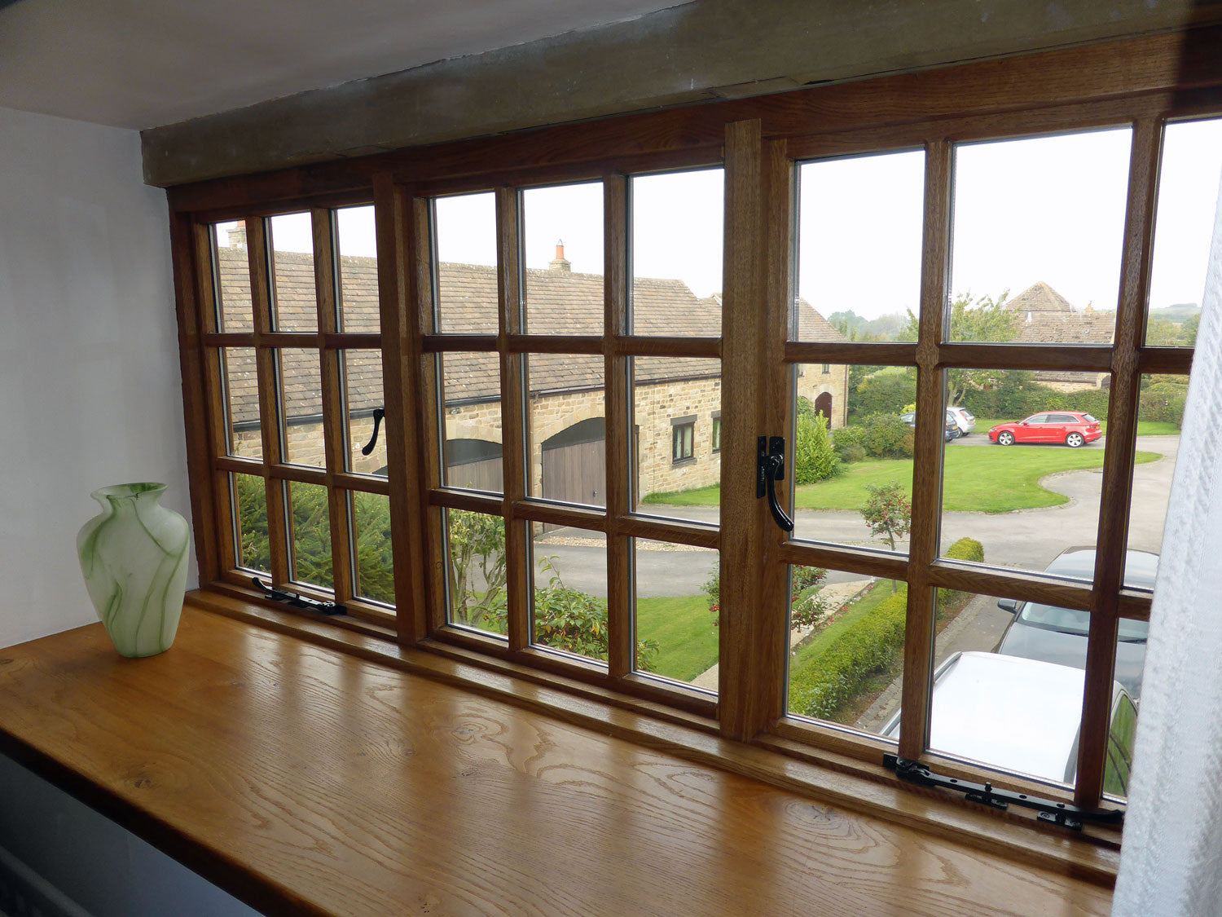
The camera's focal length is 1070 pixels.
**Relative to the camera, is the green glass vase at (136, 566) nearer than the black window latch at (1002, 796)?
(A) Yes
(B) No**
B

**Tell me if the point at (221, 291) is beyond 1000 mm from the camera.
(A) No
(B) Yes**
B

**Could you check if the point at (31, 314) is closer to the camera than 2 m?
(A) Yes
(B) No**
A

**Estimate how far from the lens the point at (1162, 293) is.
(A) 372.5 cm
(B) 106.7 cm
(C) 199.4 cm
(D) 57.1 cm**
B

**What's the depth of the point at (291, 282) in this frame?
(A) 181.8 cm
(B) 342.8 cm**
A

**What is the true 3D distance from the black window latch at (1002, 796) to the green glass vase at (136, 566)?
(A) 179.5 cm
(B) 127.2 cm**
B

